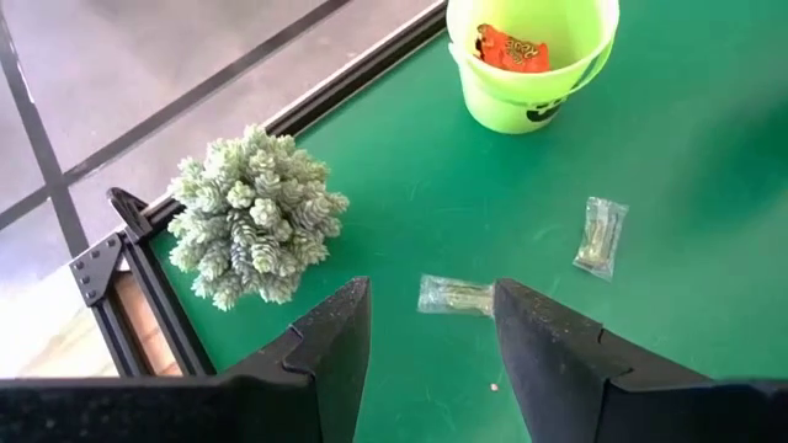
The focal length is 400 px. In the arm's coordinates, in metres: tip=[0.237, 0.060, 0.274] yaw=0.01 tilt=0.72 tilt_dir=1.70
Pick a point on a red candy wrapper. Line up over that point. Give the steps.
Red candy wrapper: pixel (518, 55)
Where the gripper would land: (441, 354)
Offset right in the picture ≈ 0.093 m
Offset up in the picture ≈ 0.295 m
Picture right, in the arm's axes = (cos(yaw), sin(yaw)) = (cos(0.01), sin(0.01)) = (1.000, 0.010)
Picture up, in the arm's axes = (-sin(yaw), cos(yaw)) = (-0.010, 1.000)
Move = offset right × picture right + offset up × picture up = 0.093 × (1.000, 0.010) + 0.295 × (-0.010, 1.000) = (0.090, 0.296) m
Target = tip + move = (0.237, 0.060) + (0.090, 0.296) = (0.327, 0.356) m
Distance to move = √(0.090² + 0.296²) = 0.309 m
Lined up to begin with (within 0.02 m)? 0.309 ≥ 0.02, so no
